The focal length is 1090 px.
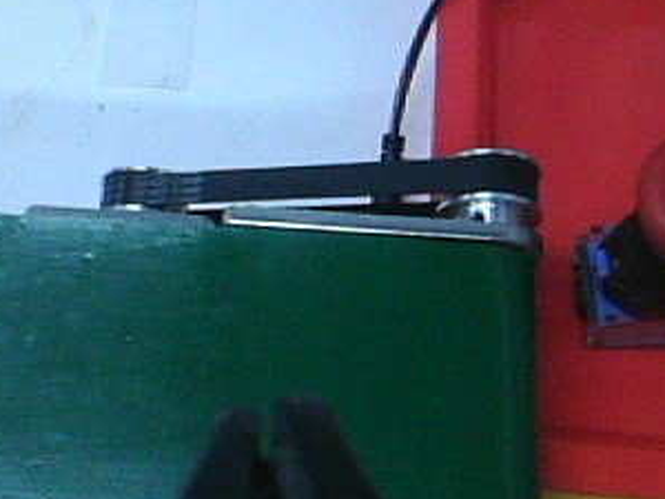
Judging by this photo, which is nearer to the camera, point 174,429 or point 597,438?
point 174,429

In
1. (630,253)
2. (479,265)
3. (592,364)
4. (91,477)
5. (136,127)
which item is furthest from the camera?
(136,127)

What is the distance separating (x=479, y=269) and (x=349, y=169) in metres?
0.044

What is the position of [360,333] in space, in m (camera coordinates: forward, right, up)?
(0.260, 0.006, -0.020)

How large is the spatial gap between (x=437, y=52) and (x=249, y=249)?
10.9 centimetres

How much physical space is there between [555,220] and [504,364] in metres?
0.100

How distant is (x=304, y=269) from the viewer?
26.5 cm

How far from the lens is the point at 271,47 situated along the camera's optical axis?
0.371 m

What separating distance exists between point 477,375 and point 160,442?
0.245 ft

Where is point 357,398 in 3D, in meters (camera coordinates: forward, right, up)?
(0.255, 0.006, -0.034)

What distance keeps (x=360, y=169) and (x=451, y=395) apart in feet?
0.213

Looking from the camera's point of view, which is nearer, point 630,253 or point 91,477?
point 91,477

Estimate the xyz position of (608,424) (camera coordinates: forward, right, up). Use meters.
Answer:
(0.323, 0.079, -0.050)

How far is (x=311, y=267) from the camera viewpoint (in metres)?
0.265

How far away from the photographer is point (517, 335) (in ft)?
0.867

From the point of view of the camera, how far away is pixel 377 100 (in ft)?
1.200

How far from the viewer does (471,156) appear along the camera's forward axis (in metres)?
0.280

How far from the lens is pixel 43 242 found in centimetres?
26.4

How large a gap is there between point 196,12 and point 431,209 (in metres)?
0.138

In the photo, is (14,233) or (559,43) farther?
(559,43)

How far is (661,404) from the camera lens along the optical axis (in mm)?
326

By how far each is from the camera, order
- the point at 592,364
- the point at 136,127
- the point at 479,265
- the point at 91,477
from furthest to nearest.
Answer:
the point at 136,127 > the point at 592,364 > the point at 479,265 > the point at 91,477

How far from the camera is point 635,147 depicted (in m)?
0.362
